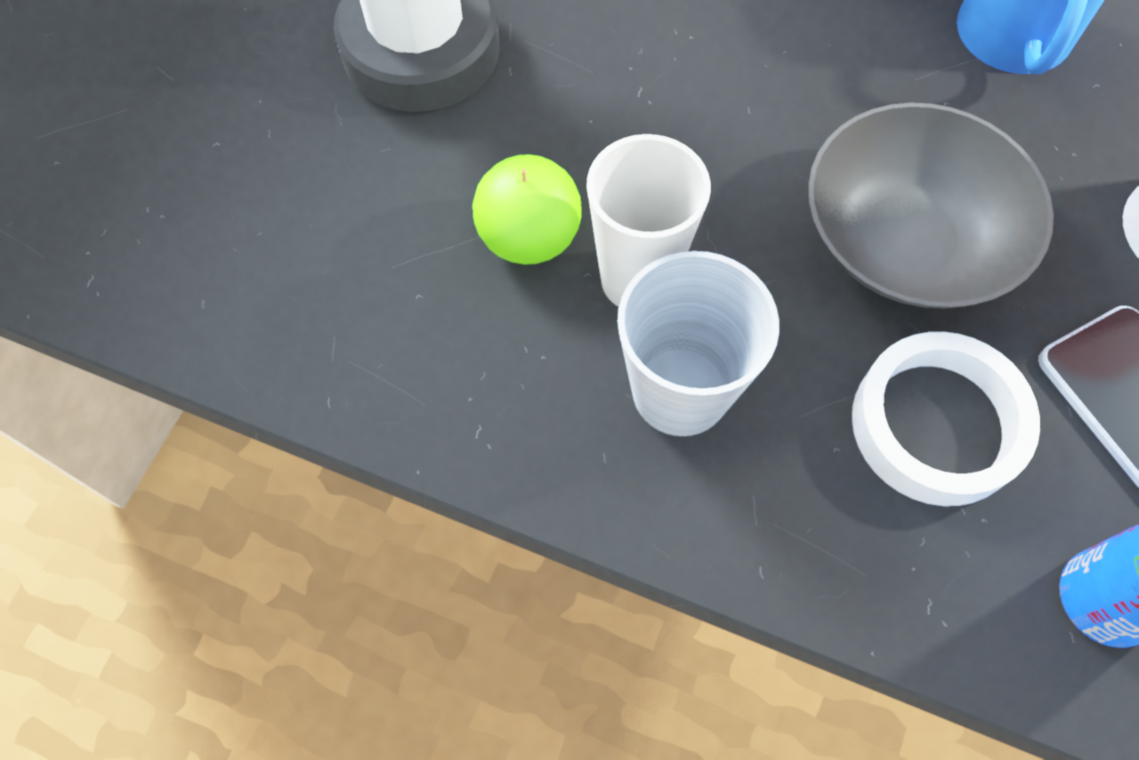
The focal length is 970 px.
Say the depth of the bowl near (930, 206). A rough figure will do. ~621 millimeters
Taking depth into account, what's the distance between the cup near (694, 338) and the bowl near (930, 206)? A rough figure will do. ~188 millimeters
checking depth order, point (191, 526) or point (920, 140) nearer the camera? point (920, 140)
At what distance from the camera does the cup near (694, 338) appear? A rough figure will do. ~570 millimeters
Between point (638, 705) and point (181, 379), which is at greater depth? point (638, 705)
